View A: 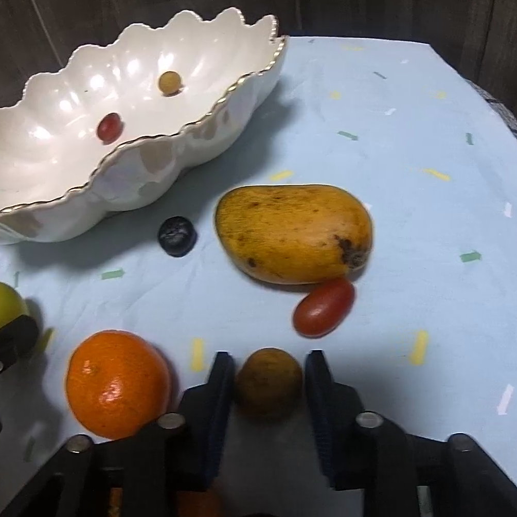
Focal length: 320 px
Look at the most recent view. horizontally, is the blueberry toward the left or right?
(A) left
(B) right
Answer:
(A) left
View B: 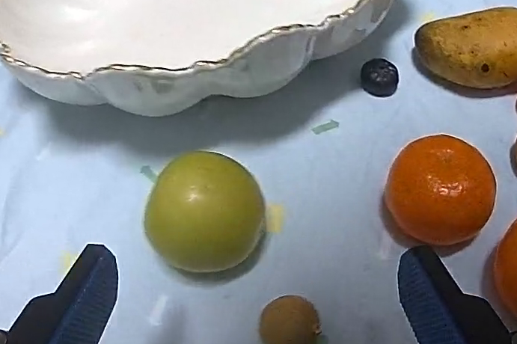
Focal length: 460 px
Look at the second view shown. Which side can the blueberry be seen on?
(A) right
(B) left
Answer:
(A) right
